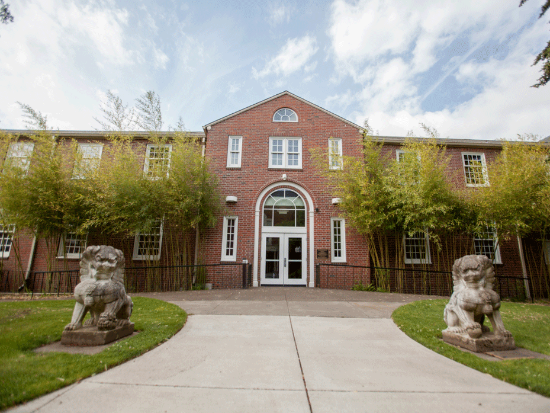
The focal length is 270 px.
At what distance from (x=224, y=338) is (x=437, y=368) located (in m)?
2.63

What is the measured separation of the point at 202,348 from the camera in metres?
3.49

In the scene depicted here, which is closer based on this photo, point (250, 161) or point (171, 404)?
point (171, 404)

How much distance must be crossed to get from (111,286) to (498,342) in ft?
16.2

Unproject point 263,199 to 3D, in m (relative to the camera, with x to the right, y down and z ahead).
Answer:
(-0.45, -0.29, 10.98)

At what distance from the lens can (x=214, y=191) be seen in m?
10.1

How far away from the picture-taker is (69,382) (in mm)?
2431

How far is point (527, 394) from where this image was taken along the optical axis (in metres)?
2.25

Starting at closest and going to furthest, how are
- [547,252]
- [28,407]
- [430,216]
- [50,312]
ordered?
[28,407], [50,312], [430,216], [547,252]

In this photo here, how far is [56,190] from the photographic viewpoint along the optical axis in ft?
30.1

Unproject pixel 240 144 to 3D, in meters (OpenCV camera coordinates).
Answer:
(-1.39, -2.55, 11.39)

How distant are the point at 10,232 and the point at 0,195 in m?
1.89

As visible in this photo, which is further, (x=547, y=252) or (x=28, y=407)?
(x=547, y=252)

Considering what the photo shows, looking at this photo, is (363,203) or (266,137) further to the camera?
(266,137)

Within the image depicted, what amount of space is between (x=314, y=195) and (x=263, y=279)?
3817mm

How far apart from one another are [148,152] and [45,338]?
9.04m

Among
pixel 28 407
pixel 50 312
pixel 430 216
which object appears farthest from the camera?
pixel 430 216

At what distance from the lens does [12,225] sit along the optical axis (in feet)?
34.3

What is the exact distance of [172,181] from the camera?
9.16 meters

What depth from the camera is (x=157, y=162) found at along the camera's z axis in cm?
1082

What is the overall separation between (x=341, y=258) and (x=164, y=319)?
7122 millimetres

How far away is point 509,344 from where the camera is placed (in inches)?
132

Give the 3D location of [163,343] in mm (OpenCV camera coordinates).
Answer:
(-1456, 1793, 3645)
